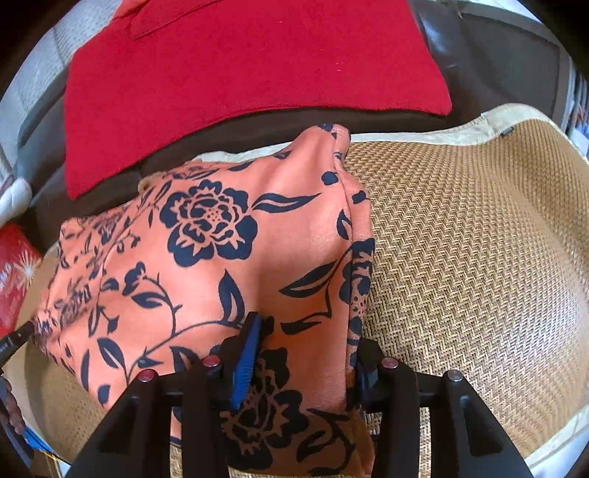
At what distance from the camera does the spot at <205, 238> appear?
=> 5.1 in
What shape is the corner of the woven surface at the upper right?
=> The corner of the woven surface is rounded.
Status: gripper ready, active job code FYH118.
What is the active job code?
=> FYH118
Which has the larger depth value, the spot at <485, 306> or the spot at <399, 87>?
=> the spot at <399, 87>
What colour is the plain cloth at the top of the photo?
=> The plain cloth at the top is red.
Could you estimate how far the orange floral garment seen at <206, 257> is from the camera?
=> 5.0 in
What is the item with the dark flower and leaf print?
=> A piece of patterned fabric
